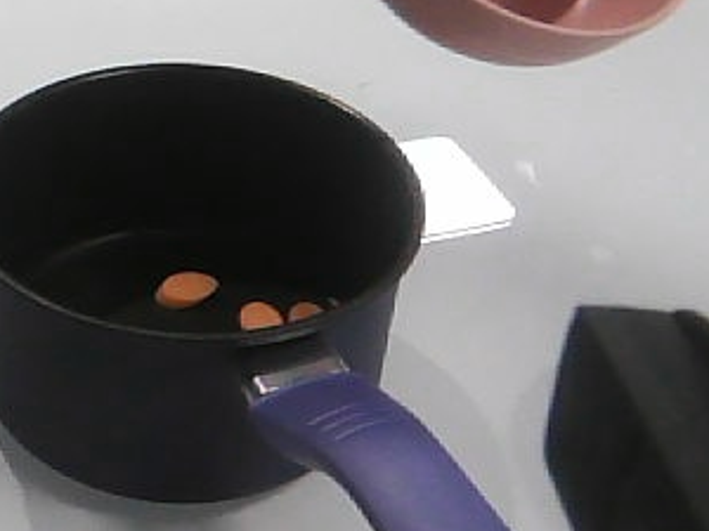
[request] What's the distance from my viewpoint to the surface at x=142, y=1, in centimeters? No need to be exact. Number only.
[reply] 71
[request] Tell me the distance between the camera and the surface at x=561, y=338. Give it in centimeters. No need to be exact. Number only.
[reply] 51
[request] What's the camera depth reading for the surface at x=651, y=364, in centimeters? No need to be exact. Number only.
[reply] 10
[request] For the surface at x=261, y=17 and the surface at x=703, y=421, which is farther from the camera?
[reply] surface at x=261, y=17
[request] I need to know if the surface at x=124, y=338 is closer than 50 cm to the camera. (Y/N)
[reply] Y.
